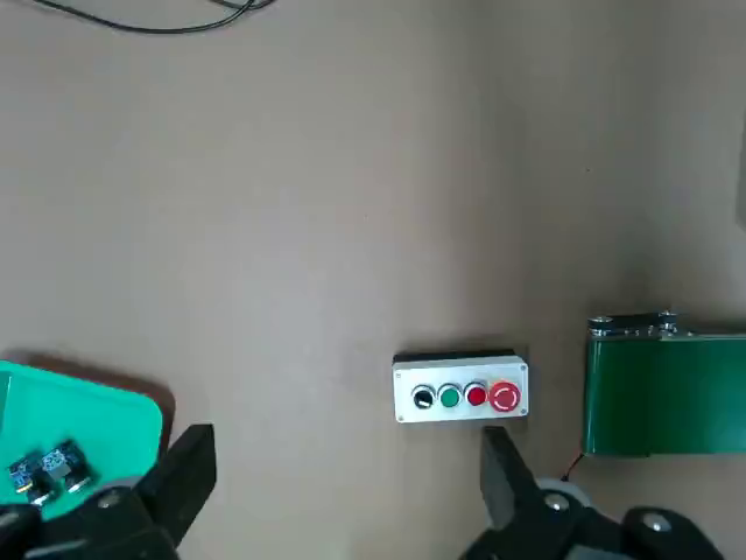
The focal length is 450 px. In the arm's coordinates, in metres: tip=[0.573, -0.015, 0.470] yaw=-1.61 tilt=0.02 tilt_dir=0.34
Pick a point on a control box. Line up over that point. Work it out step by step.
Control box: pixel (438, 387)
Where the gripper would land: (377, 285)
Gap right in the picture ≈ 0.078 m
Gap up in the picture ≈ -0.124 m
Picture right, in the arm's axes = (cos(yaw), sin(yaw)) = (cos(-1.61), sin(-1.61)) = (-0.039, -0.999)
Picture up, in the arm's axes = (-sin(yaw), cos(yaw)) = (0.999, -0.039)
Move = gap right × picture right + gap up × picture up = 0.078 × (-0.039, -0.999) + (-0.124) × (0.999, -0.039) = (-0.127, -0.073) m
Target = tip + move = (0.573, -0.015) + (-0.127, -0.073) = (0.446, -0.088) m
Length of the move = √((-0.127)² + (-0.073)²) = 0.146 m
Lined up to begin with (within 0.02 m)? 0.146 ≥ 0.02, so no
